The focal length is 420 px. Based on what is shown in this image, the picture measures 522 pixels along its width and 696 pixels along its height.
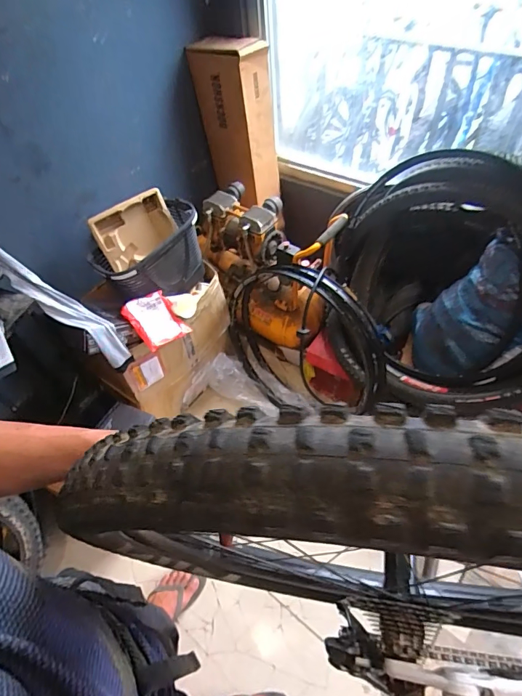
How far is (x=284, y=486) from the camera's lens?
0.183 m

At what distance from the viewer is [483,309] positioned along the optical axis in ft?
3.809

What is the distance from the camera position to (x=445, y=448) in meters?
0.170

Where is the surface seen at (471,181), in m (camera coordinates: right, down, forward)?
(0.543, -0.429, 1.075)

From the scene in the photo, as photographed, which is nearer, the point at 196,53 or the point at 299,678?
the point at 299,678

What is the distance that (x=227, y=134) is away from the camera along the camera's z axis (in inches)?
55.98

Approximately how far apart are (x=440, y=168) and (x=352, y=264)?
0.465 metres

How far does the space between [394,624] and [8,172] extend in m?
1.263

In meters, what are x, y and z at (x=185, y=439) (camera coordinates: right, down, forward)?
(-0.040, 0.049, 0.223)

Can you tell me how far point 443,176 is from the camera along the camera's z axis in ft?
3.625

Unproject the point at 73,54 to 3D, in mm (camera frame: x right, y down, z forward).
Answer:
(-507, -793, 1124)

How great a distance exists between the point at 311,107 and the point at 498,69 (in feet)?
2.742

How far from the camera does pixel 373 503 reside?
0.556ft

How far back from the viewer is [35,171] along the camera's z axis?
3.692 feet

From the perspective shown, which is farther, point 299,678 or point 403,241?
point 403,241

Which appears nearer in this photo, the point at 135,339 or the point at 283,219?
the point at 135,339

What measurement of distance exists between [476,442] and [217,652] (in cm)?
127.2

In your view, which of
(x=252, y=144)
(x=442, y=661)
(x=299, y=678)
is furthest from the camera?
(x=252, y=144)

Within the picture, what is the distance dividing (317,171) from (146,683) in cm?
158.9

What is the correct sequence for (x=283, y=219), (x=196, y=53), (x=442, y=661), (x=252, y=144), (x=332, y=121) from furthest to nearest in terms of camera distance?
(x=332, y=121), (x=283, y=219), (x=252, y=144), (x=196, y=53), (x=442, y=661)

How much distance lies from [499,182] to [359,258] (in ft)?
1.582

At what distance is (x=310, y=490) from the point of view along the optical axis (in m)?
0.179

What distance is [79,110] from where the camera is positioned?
4.035ft
